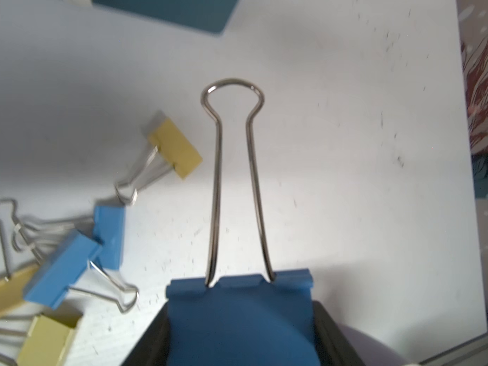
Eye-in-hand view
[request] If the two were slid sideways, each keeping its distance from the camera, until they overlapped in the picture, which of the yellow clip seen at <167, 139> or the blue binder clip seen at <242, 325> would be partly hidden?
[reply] the yellow clip
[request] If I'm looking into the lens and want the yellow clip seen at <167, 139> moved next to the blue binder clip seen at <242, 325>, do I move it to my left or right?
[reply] left
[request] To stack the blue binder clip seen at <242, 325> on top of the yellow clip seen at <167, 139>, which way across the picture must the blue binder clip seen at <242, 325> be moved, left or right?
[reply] left
